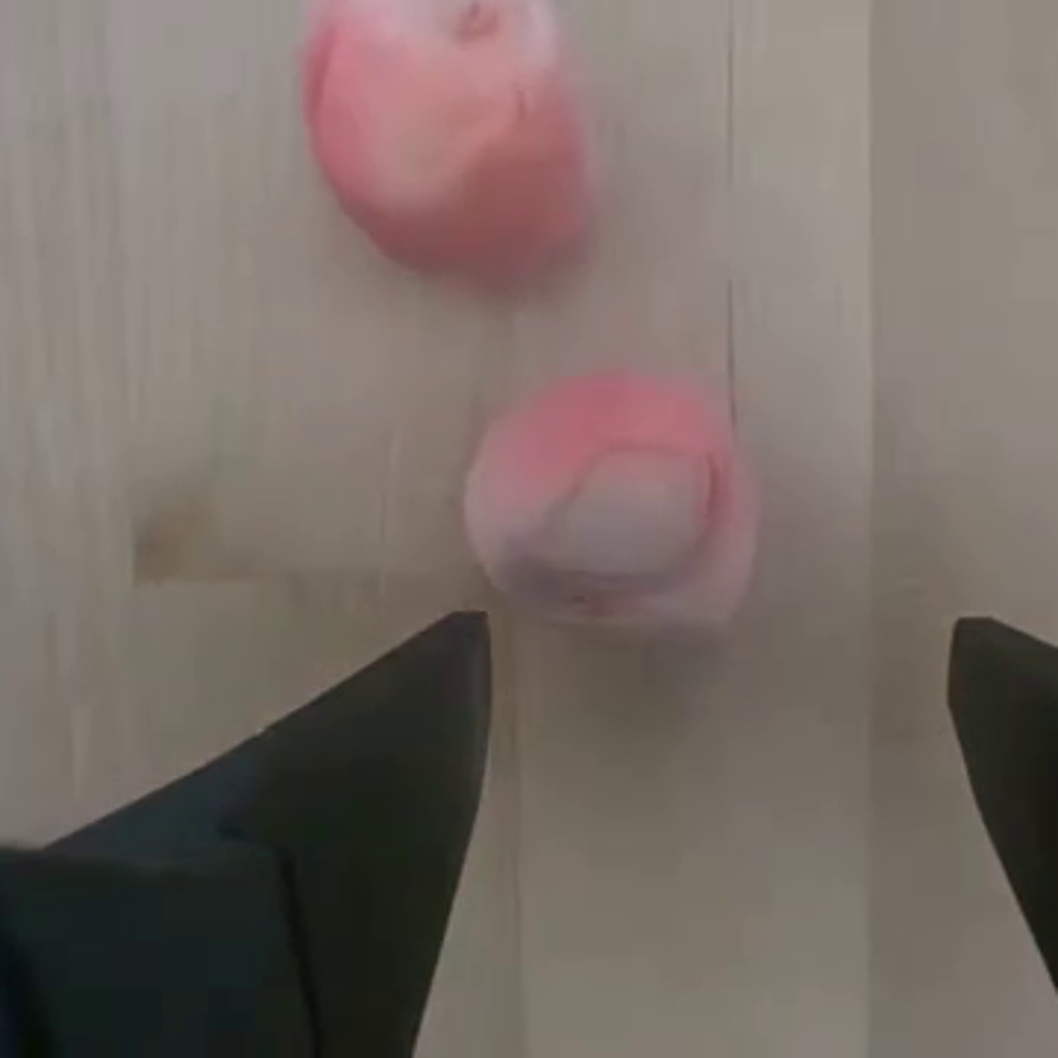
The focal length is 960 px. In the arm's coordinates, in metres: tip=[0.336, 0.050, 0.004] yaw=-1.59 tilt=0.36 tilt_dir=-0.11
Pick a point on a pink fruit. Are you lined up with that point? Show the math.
Pink fruit: at (609, 501)
Where the gripper would land: (708, 669)
Error right in the image ~ -0.013 m
Error up in the image ~ 0.021 m
Image right, in the arm's axes = (cos(yaw), sin(yaw)) = (cos(-1.59), sin(-1.59)) = (-0.019, -1.000)
Image up, in the arm's axes = (-sin(yaw), cos(yaw)) = (1.000, -0.019)
Move = error right * image right + error up * image up = -0.013 * (-0.019, -1.000) + 0.021 * (1.000, -0.019) = (0.021, 0.013) m
Goal = tip + move = (0.336, 0.050) + (0.021, 0.013) = (0.357, 0.063) m
Distance to move = sqrt(0.021**2 + 0.013**2) = 0.025 m
Lined up (within 0.02 m)? 0.025 >= 0.02, so no
